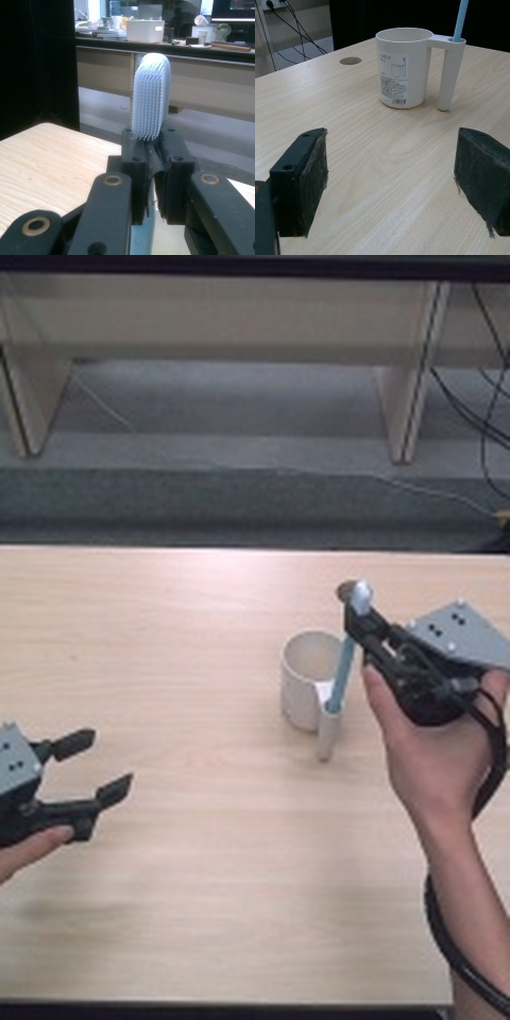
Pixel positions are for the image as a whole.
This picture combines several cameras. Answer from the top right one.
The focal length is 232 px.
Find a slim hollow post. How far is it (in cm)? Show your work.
Pixel: (448, 74)
Edges: (440, 110), (456, 42)
Span in pixels = √((456 - 440)² + (110 - 42)²) = 70 px
True span ≈ 9.3 cm
Distance = focal length · true span / span in pixels = 232 · 9.3 / 70 = 30.8 cm
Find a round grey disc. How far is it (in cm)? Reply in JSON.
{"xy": [351, 61], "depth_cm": 50.6}
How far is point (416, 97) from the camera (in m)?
0.323
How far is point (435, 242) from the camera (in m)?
0.178
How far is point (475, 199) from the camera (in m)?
0.087
